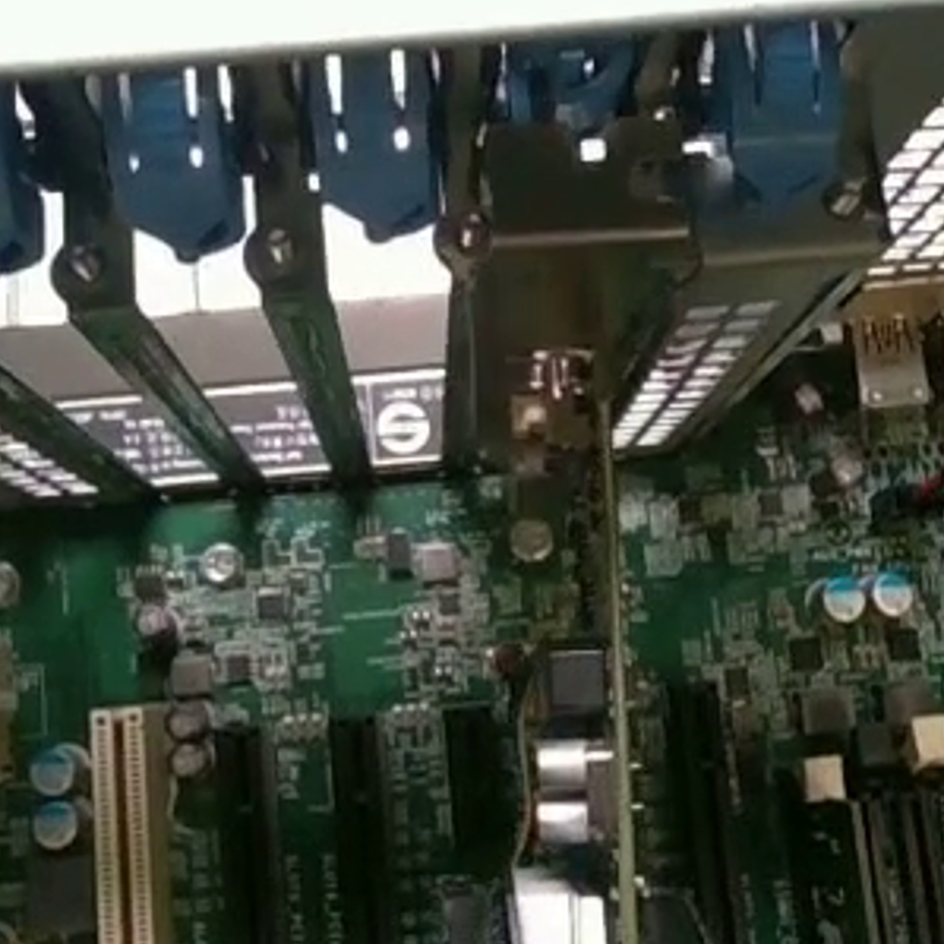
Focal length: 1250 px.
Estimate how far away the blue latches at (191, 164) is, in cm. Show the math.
Physical span: about 1.2 cm
Edge pixels: (116, 174), (235, 159)
Apparent span = sqrt((235 - 116)^2 + (174 - 159)^2) = 120 px
Distance from the camera = focal length * physical span / apparent span = 1250 * 1.2 / 120 = 12.5 cm
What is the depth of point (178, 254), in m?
0.128
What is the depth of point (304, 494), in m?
0.236
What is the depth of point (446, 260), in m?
0.134
